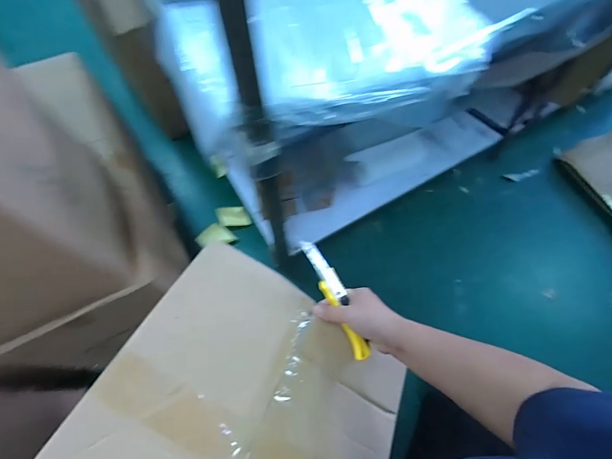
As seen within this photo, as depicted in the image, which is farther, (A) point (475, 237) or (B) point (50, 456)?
(A) point (475, 237)

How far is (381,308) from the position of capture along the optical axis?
1.540ft

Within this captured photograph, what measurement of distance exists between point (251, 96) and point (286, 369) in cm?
39.1

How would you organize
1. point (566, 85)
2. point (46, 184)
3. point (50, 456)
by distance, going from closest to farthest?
point (50, 456) → point (46, 184) → point (566, 85)

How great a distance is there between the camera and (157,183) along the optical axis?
1.501m

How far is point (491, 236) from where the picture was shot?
163.3cm

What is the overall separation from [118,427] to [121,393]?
0.110 ft

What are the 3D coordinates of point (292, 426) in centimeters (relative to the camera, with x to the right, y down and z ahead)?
(-1.6, 24.3, 42.7)

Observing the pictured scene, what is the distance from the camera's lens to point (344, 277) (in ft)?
5.138

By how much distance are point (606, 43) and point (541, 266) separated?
965 millimetres

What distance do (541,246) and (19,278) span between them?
1826mm

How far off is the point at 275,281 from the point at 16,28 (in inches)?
88.88

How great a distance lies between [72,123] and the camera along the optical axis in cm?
88.0

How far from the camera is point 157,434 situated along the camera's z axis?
1.252 ft

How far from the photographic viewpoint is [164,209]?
1.457 meters

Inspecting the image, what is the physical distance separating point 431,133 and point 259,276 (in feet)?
3.539

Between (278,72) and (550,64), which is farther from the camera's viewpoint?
(550,64)

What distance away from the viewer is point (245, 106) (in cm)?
54.7

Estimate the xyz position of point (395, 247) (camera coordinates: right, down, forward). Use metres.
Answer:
(0.490, 0.097, 1.877)

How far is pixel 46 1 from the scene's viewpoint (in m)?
1.844

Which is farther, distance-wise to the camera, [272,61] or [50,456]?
[272,61]

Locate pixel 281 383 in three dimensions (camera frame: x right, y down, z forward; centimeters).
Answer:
(-3.1, 19.7, 44.3)

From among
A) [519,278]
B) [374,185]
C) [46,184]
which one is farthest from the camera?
[519,278]
